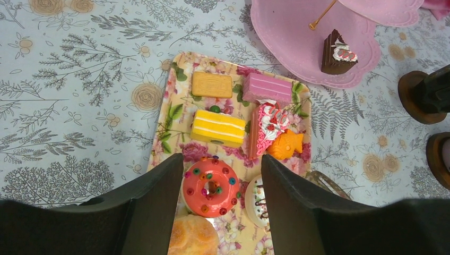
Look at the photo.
Suppose the orange fish is slid to the left in the camera's view while the gripper stays still. Relative to the gripper, is the orange fish moving away from it or toward it? Toward it
Which direction should the sugared bun be nudged, right or left, to bring it sideways toward the pink wafer in the picture? Right
Sweeping the pink wafer closer to the sugared bun: fingers go on which side of the pink wafer, right or left, in the camera view? Right
Suppose a caption reads 'the yellow cake appears on the right side of the orange fish'. Is the caption in error? Yes
